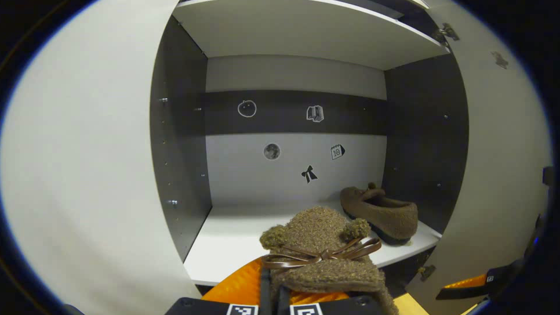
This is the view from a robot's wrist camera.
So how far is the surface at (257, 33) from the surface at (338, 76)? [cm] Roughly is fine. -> 23 centimeters
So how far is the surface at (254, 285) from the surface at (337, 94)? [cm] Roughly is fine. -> 45 centimeters
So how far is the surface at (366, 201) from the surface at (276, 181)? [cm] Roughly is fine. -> 22 centimeters
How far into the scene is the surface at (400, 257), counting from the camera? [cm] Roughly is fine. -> 22 centimeters
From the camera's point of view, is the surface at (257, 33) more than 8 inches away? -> Yep
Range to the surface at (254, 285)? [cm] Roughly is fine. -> 8 centimeters
